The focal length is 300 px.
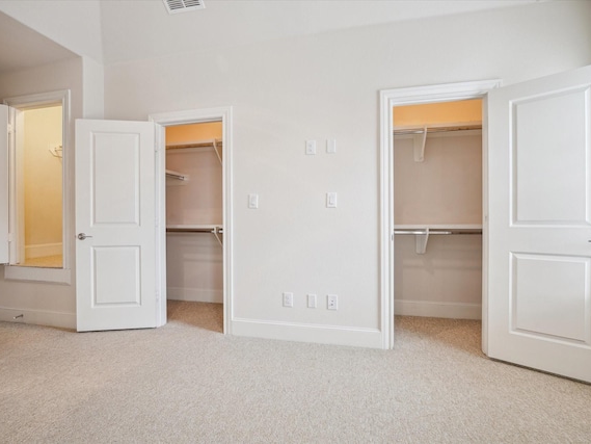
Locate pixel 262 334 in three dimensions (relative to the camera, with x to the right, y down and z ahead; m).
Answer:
(-0.29, 1.01, 2.73)

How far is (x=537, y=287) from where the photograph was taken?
2.03 m

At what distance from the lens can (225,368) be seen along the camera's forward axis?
2126 millimetres

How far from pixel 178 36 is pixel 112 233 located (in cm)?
195

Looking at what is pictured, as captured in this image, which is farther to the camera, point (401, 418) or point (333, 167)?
point (333, 167)

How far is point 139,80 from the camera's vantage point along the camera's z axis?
3094 millimetres

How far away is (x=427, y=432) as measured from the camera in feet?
4.73

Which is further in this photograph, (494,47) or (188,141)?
(188,141)

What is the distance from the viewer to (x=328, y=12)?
8.20ft

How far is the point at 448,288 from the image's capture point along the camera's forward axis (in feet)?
10.7

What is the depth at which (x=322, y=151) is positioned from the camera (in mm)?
2596

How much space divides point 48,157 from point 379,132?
447cm

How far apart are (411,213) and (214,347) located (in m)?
2.43

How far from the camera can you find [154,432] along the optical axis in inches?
58.4

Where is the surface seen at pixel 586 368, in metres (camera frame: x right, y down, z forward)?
(1.83, 0.92, 1.85)

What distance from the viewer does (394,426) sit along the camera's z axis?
4.87 feet

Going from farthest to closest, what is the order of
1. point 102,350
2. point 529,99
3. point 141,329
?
point 141,329 > point 102,350 > point 529,99

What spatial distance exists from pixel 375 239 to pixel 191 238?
2589mm

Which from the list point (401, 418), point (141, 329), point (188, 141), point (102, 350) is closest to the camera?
point (401, 418)

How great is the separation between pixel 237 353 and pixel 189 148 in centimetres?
276

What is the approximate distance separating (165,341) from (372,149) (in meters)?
2.40

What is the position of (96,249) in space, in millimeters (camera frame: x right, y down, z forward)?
(-1908, 258, 2958)
